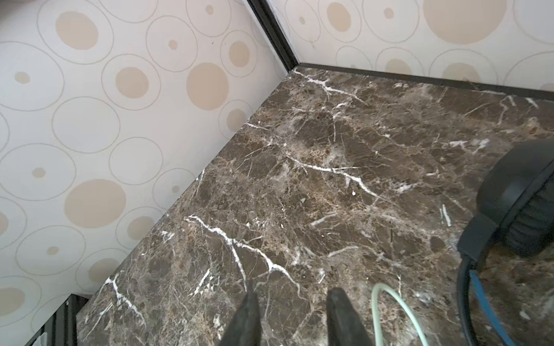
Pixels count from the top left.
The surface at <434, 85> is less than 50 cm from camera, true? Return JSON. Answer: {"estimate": true}
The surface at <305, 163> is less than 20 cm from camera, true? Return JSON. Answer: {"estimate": false}
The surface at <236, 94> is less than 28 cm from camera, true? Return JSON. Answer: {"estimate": false}
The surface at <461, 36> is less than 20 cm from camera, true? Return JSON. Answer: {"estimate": false}
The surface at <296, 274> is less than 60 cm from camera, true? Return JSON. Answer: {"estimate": true}
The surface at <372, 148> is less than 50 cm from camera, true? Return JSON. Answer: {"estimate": true}
